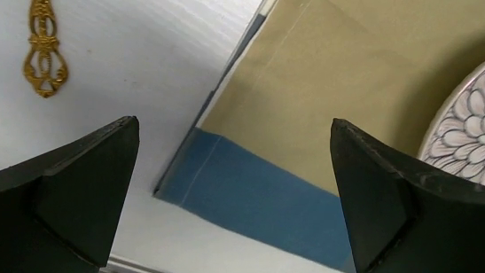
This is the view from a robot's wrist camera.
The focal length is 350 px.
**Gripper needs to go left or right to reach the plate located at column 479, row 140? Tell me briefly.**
Right, as far as I can tell.

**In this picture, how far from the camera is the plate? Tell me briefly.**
284 mm.

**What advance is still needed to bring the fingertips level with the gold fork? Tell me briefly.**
71 mm along the approach axis.

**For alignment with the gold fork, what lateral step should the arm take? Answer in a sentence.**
I'd say 117 mm left.

